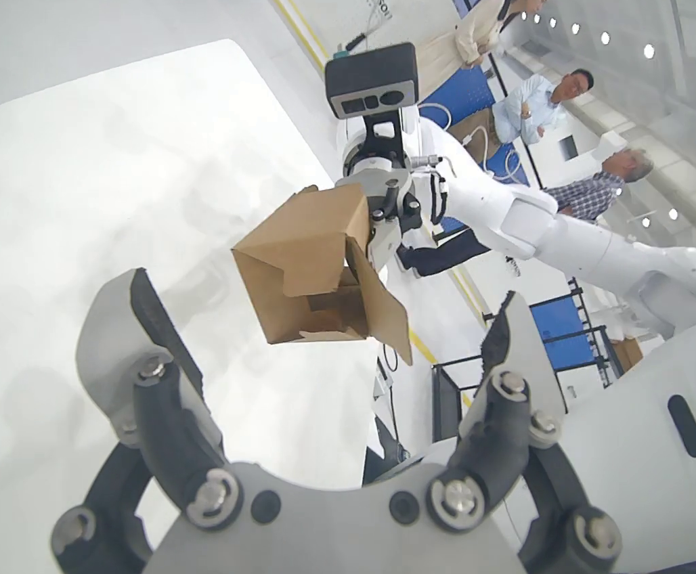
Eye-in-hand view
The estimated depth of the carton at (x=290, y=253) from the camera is 19.5 centimetres.
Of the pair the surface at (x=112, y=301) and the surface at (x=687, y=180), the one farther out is the surface at (x=687, y=180).
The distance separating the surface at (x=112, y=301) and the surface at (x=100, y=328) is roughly 0.9 centimetres.
